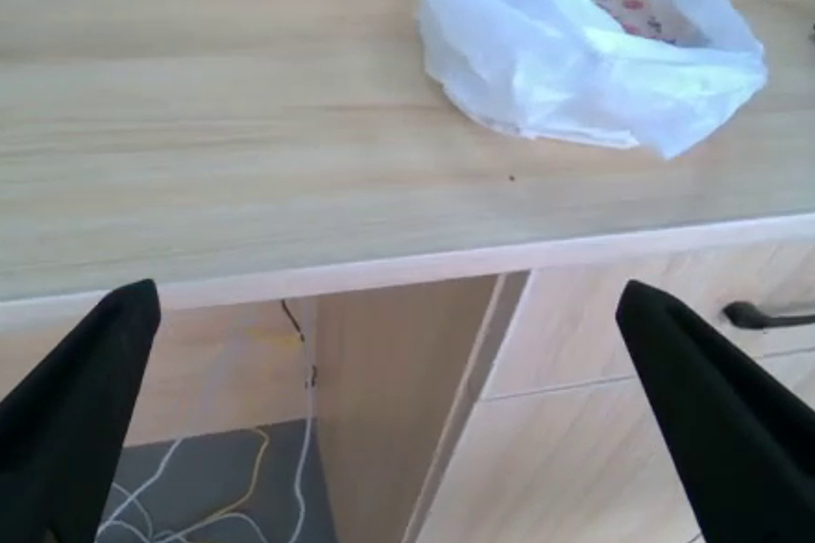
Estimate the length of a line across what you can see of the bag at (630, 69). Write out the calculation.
Real size ≈ 18.7 cm
Edge pixels: (427, 69), (766, 69)
Size in pixels = 766 − 427 = 339 px
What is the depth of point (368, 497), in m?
0.808
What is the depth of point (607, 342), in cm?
39.8
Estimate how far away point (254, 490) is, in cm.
117.9
